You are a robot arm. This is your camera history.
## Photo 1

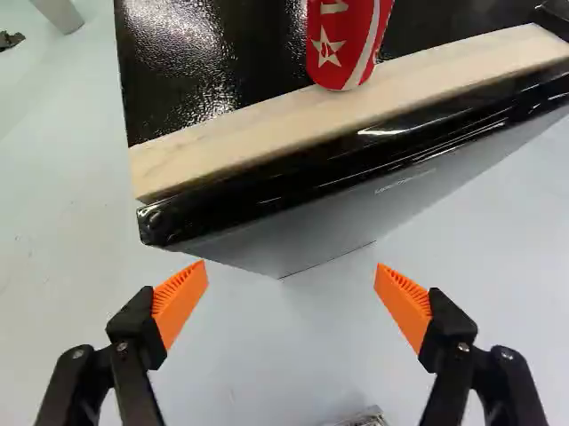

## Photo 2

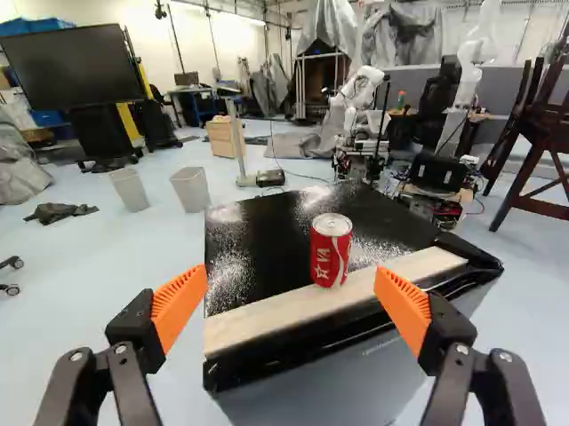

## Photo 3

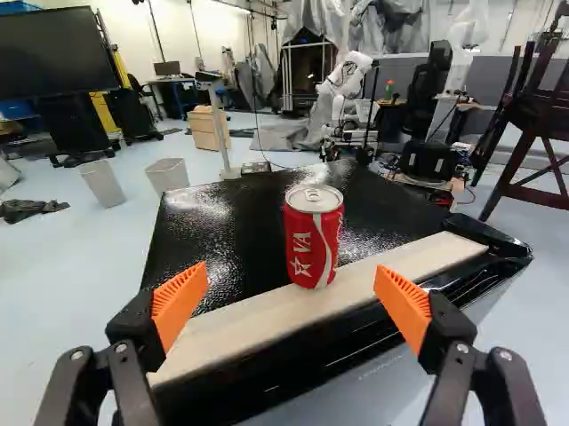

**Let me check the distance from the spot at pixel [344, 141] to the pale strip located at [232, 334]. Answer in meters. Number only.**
2.321

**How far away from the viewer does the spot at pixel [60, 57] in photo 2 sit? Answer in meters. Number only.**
2.510

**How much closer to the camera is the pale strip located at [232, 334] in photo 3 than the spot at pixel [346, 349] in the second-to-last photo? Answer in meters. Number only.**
0.079

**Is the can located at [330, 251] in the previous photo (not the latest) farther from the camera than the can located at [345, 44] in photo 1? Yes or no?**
Yes

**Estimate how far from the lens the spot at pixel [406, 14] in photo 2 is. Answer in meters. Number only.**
2.801

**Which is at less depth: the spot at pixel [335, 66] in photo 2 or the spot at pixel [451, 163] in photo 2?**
spot at pixel [451, 163] in photo 2

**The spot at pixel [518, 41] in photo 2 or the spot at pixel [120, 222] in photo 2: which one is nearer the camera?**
spot at pixel [120, 222] in photo 2

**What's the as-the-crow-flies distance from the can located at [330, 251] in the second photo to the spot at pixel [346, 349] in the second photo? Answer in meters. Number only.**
0.133

